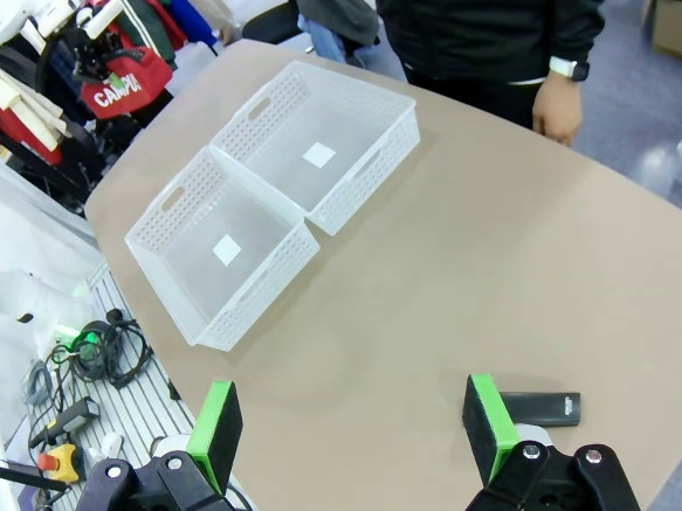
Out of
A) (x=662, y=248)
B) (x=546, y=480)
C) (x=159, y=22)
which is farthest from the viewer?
(x=159, y=22)

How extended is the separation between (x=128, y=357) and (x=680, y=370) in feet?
3.157

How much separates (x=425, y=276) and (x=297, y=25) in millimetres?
1904

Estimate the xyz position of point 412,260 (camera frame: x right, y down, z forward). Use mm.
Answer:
(87, 6, 513)

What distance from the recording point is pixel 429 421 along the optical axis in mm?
416

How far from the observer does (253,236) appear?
636 millimetres

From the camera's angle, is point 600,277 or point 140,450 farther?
point 140,450

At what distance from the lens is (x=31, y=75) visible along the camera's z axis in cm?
141.1

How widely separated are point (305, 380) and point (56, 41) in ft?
2.267

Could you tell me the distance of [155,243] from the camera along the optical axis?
0.692 m

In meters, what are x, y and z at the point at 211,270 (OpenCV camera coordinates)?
(-0.202, 0.023, 0.641)

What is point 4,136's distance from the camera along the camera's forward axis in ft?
5.254

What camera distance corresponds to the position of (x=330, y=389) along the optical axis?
0.476 m

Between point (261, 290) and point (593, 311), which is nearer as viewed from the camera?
point (593, 311)

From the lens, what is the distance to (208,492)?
82 mm

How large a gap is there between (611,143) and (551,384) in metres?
1.475

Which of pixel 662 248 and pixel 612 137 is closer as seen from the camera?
pixel 662 248

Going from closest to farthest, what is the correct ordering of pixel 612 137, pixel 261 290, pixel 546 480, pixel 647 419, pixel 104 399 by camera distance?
pixel 546 480 < pixel 647 419 < pixel 261 290 < pixel 104 399 < pixel 612 137

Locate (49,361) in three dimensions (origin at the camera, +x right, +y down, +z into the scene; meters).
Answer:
(-0.724, 0.259, 0.859)

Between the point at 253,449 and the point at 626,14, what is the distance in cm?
262.1

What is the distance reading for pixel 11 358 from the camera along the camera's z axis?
53.69 inches

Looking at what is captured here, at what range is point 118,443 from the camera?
28.23 inches

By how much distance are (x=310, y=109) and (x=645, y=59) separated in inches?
73.09
